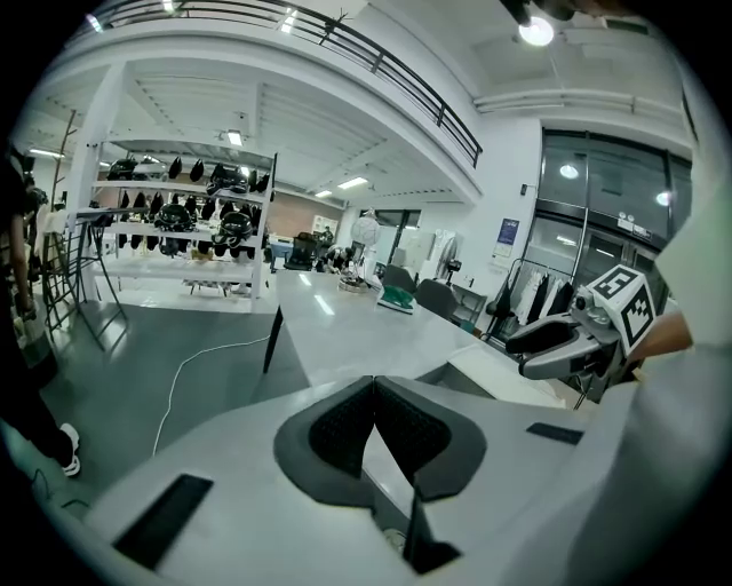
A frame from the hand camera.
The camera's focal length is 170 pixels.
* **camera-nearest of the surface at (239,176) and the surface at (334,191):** The surface at (239,176)
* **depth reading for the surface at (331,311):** 55 centimetres
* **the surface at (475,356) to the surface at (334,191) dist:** 547 centimetres
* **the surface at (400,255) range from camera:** 375 centimetres
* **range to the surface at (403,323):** 61 centimetres
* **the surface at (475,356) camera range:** 33 centimetres
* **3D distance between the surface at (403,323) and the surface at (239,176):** 196 centimetres
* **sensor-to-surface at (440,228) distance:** 344 centimetres
